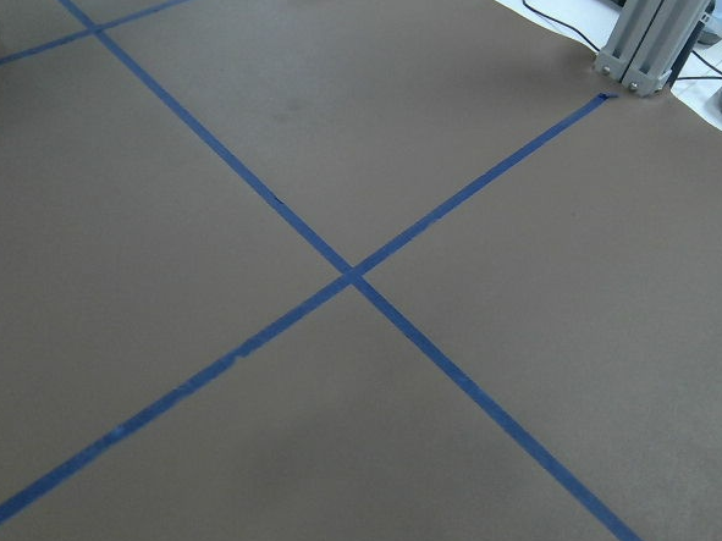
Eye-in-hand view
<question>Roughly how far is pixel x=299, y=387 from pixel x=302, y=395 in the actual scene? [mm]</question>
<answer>5</answer>
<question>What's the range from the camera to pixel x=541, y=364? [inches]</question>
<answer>15.2</answer>
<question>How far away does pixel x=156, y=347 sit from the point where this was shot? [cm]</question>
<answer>37.2</answer>
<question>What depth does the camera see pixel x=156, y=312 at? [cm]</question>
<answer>38.8</answer>
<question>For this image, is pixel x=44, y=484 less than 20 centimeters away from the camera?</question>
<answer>no</answer>
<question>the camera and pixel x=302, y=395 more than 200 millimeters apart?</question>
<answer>yes</answer>
